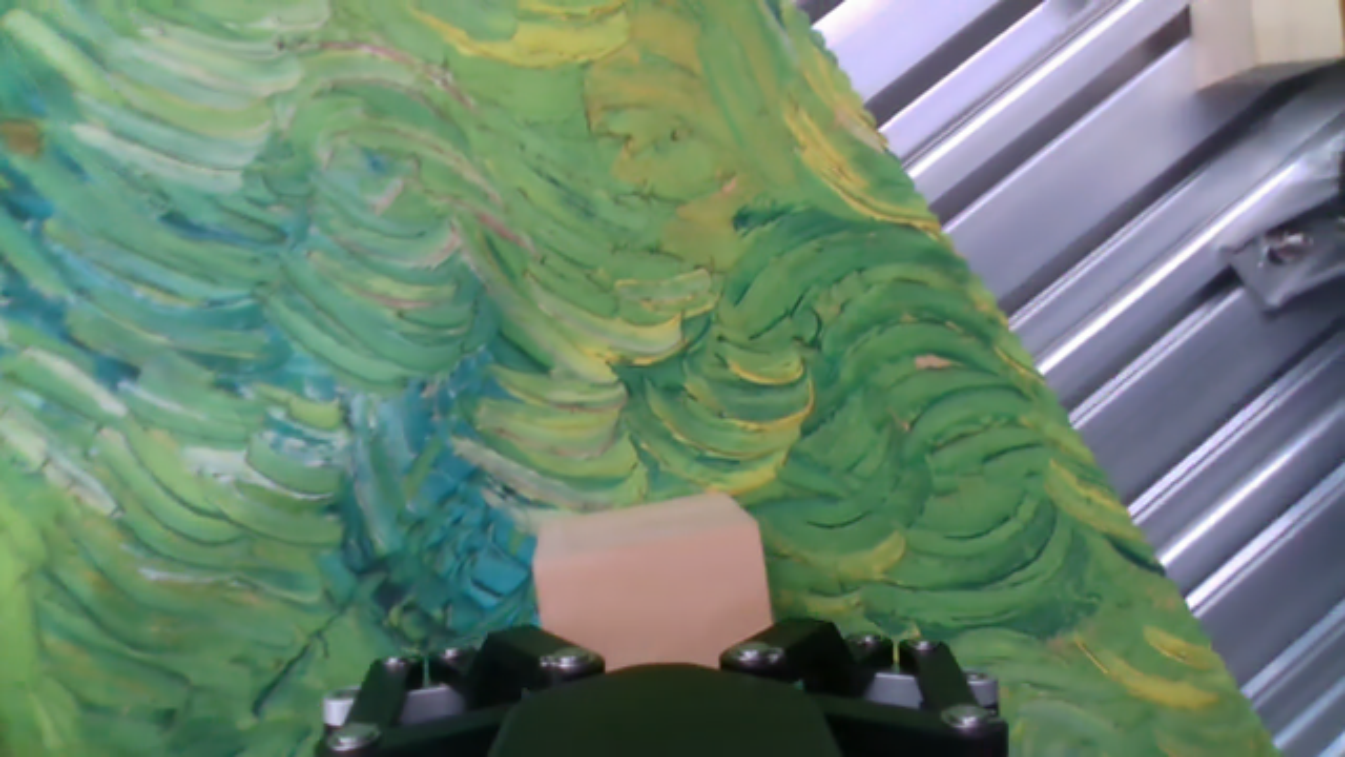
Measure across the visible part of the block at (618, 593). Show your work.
Physical size ~ 5.9 cm
Edge pixels: (540, 605), (763, 572)
Apparent size = sqrt((763 - 540)**2 + (605 - 572)**2) = 225 px
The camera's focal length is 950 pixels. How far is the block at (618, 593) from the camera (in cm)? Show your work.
Depth = focal length * physical size / apparent size = 950 * 5.9 / 225 = 24.9 cm
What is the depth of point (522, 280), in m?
0.300
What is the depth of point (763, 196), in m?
0.310
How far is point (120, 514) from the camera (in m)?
0.286
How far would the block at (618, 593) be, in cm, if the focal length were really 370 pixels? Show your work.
Depth = focal length * physical size / apparent size = 370 * 5.9 / 225 = 9.7 cm
